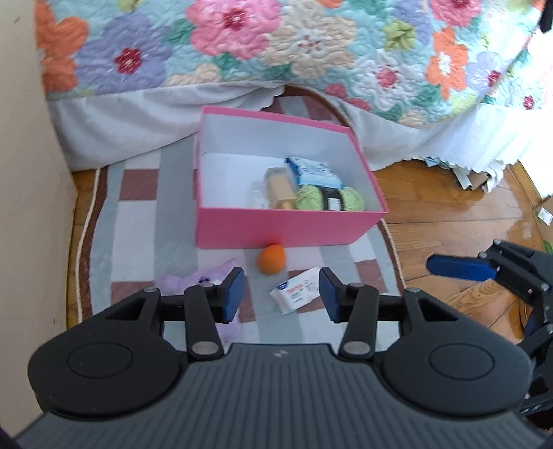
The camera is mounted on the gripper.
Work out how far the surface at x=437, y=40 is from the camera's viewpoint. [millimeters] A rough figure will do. 366 millimetres
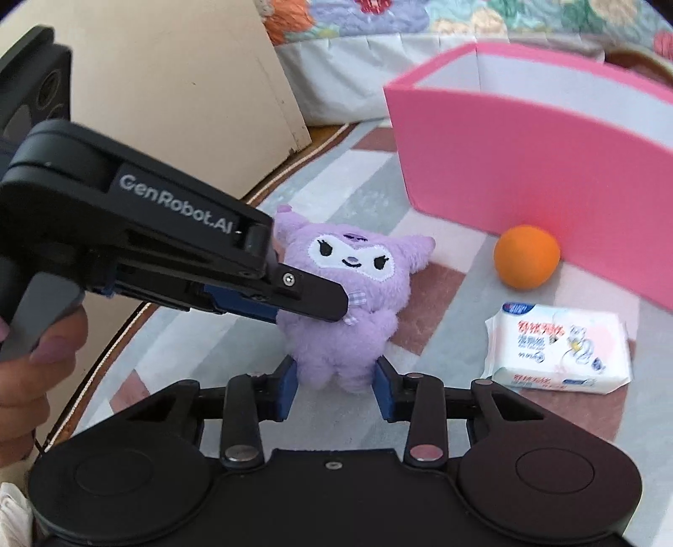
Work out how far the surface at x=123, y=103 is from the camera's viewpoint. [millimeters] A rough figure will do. 212 millimetres
